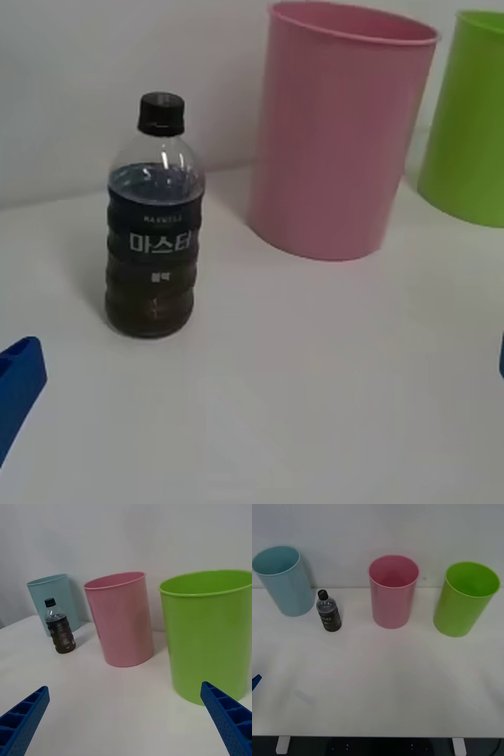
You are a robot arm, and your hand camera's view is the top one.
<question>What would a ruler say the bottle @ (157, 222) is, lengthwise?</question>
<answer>~187 mm</answer>
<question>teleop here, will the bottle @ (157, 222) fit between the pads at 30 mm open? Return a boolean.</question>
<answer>false</answer>
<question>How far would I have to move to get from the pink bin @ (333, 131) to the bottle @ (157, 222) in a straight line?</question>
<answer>~197 mm</answer>
